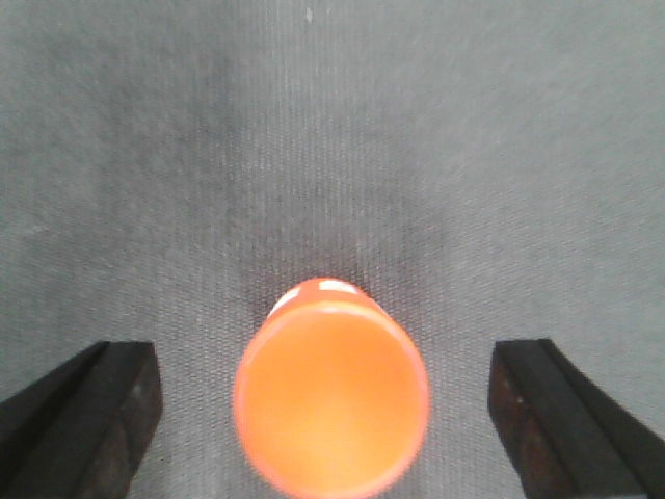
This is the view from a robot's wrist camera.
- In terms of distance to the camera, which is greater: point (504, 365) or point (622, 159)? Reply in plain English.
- The farther one is point (622, 159).
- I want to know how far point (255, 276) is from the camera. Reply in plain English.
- 19.4 cm from the camera.
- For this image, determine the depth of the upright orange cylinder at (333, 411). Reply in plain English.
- Somewhere near 11.8 cm.
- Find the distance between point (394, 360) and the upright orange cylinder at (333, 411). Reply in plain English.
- Approximately 1.8 cm.
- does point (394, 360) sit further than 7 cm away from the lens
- yes
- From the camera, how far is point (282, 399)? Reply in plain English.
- 11.7 cm from the camera.
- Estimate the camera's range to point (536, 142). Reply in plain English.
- I'd estimate 19.7 cm.
